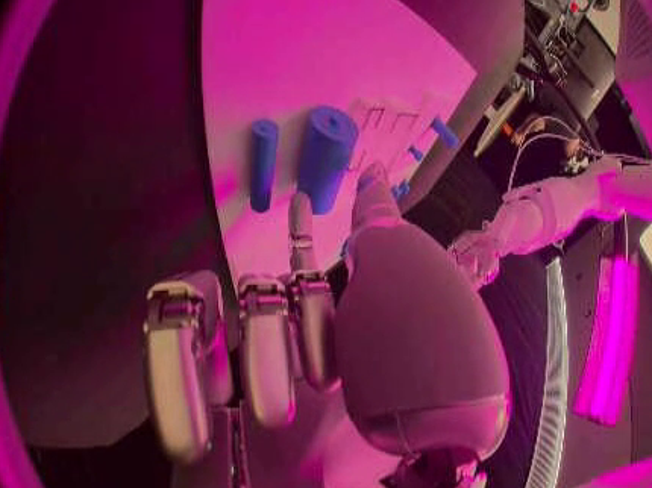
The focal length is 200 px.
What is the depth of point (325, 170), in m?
0.128
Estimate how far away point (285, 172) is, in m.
0.144
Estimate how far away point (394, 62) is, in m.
0.136
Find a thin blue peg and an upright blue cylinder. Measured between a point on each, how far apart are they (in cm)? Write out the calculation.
Thin blue peg: pixel (264, 164), depth ≈ 10.3 cm
Upright blue cylinder: pixel (325, 156), depth ≈ 12.0 cm
Difference across the image ≈ 3.3 cm
Depth difference = 12.0 − 10.3 = 1.7 cm
Straight-line distance = √(difference across the image² + depth difference²) = √(3.3² + 1.7²) = 3.7 cm
